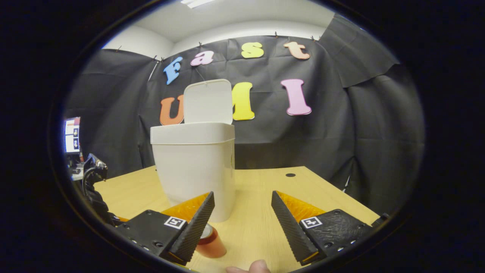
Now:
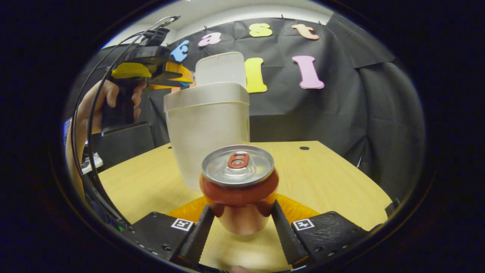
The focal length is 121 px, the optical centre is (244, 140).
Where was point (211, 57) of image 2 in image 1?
[199, 84]
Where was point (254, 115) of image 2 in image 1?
[240, 143]
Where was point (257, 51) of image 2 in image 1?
[247, 74]
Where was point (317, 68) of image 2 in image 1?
[305, 92]
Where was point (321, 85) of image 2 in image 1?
[308, 110]
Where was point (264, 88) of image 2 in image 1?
[252, 116]
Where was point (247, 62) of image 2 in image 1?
[236, 88]
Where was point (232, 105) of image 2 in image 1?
[215, 146]
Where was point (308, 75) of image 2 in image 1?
[296, 101]
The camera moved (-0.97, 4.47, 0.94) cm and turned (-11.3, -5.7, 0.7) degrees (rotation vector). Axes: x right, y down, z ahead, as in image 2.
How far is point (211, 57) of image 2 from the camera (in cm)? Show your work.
Same point in image 1: (199, 84)
Lens distortion: too large to triangulate
Depth ~ 34.5 cm
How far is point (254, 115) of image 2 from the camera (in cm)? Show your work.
Same point in image 1: (240, 143)
Lens distortion: small
Without the rotation = (240, 143) rotated by (11.3, 5.7, -0.7) degrees = (252, 119)
Parallax in y = 119 - 115 = 4 px, too small to triangulate
Depth ~ 75.0 cm
